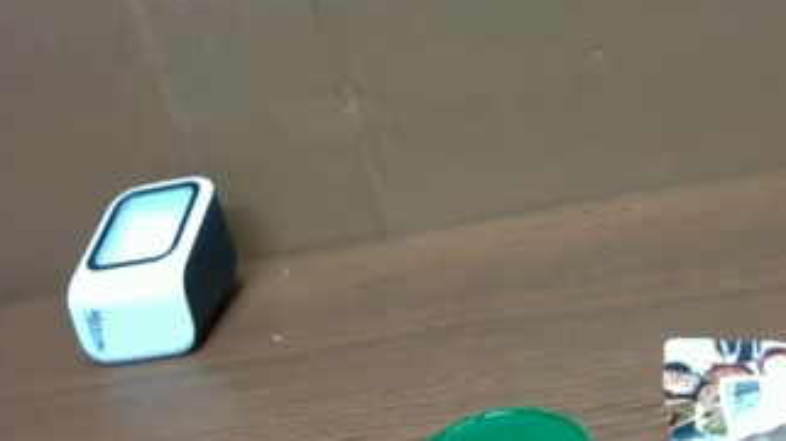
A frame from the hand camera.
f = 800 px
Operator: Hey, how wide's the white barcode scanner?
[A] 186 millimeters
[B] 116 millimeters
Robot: [B] 116 millimeters
